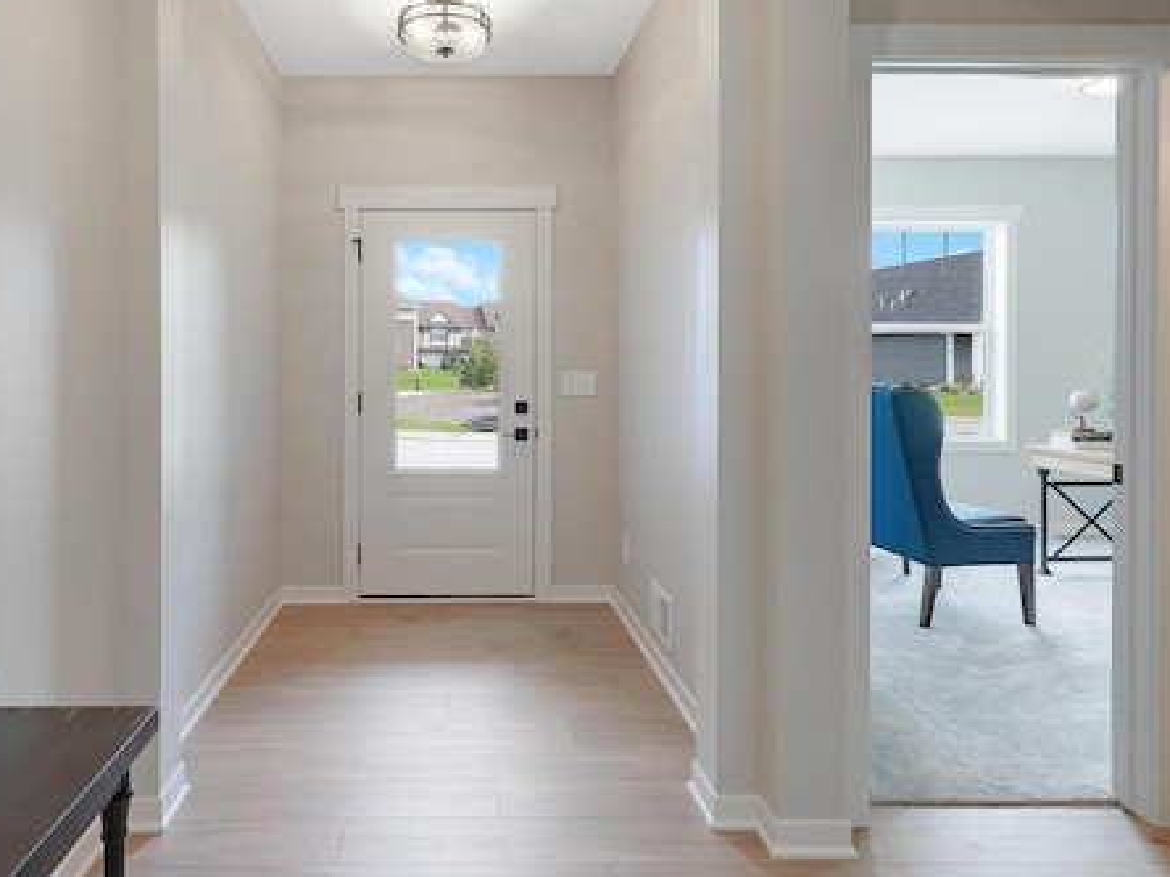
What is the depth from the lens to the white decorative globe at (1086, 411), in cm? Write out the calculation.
Opposite edges: (1089, 388), (1089, 443)
Real span across the line of sight ≈ 31.4 cm
Apparent span = 443 - 388 = 55 px
Focal length ≈ 870 px
Distance from the camera = focal length · real span / apparent span = 870 · 31.4 / 55 = 496.7 cm
